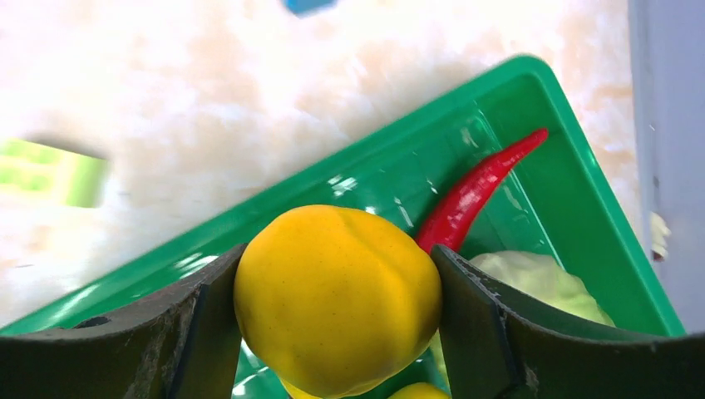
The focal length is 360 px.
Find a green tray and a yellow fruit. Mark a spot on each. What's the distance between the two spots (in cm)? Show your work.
Green tray: at (551, 214), depth ≈ 25.0 cm
Yellow fruit: at (338, 280), depth ≈ 10.2 cm
Gap in the image plane ≈ 14.3 cm
Depth gap = 25.0 − 10.2 = 14.8 cm
Distance = √(gap in the image plane² + depth gap²) = √(14.3² + 14.8²) = 20.6 cm
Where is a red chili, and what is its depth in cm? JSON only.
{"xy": [446, 224], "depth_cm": 23.3}
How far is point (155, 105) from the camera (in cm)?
23.6
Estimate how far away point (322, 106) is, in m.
0.25
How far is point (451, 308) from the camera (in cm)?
11.8
